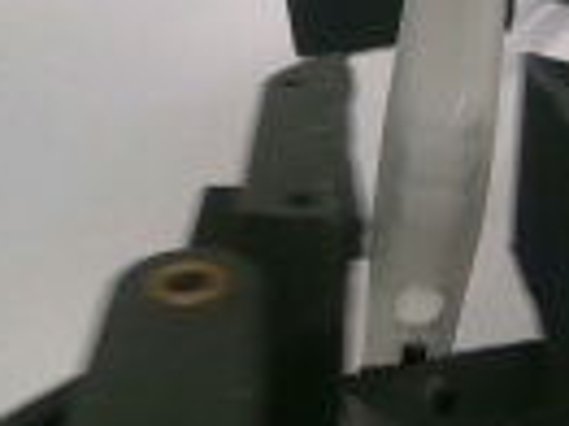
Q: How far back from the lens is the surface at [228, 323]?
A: about 3 in
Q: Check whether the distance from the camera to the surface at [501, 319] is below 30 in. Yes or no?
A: yes
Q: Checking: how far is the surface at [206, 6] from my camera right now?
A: about 11 in
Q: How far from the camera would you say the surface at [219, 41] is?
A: about 11 in
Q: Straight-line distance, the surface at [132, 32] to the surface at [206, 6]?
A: about 1 in
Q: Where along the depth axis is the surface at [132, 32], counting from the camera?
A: about 11 in
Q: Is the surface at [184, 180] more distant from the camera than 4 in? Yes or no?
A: yes
